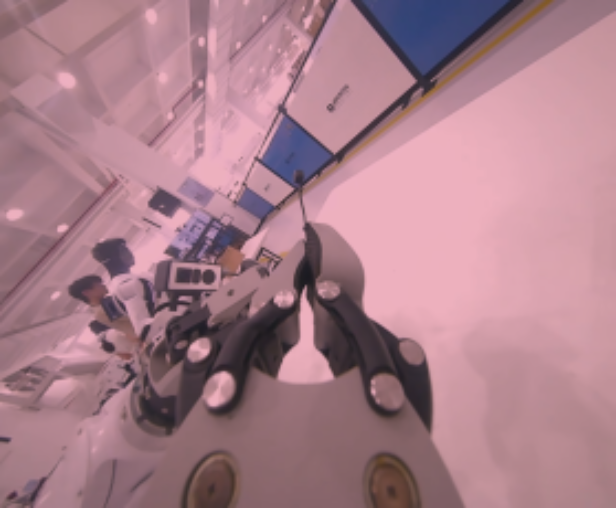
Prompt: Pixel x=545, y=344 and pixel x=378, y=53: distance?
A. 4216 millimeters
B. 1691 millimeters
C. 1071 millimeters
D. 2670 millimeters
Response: D

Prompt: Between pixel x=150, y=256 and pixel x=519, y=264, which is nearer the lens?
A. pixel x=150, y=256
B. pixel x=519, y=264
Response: B

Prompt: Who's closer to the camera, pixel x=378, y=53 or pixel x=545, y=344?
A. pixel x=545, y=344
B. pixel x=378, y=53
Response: A

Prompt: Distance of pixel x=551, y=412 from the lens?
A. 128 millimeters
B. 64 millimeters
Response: A

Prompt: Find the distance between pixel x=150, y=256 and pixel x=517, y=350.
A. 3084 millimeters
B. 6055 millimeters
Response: B

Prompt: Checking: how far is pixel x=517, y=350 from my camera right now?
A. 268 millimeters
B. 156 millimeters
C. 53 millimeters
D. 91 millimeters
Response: B

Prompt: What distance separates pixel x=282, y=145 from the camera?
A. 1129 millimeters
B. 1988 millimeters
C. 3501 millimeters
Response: C

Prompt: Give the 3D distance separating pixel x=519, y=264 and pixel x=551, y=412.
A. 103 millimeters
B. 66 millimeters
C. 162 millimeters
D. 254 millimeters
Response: A

